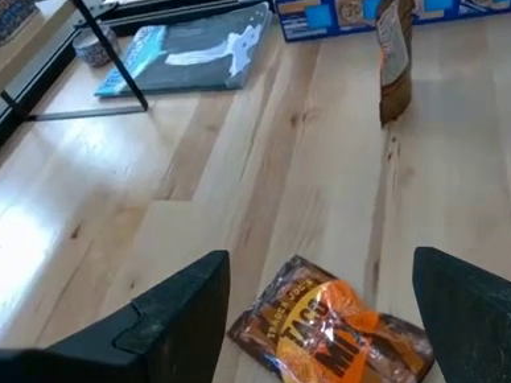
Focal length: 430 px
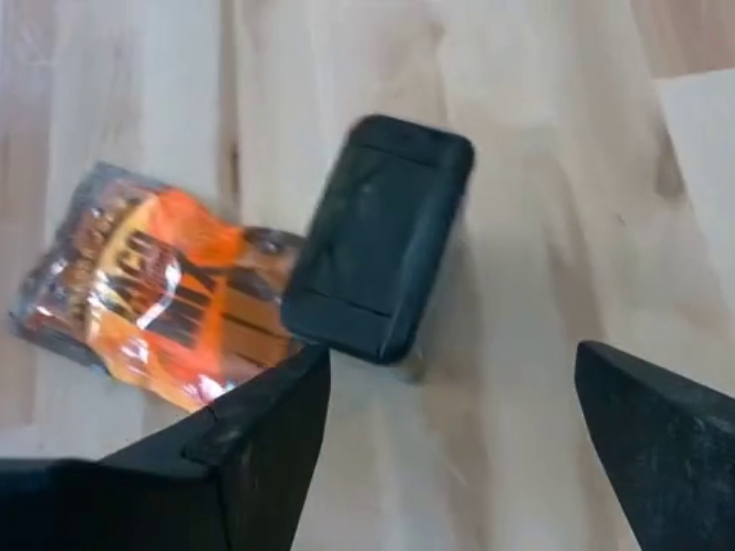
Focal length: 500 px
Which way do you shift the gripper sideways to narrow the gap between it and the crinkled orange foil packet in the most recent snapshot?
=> left
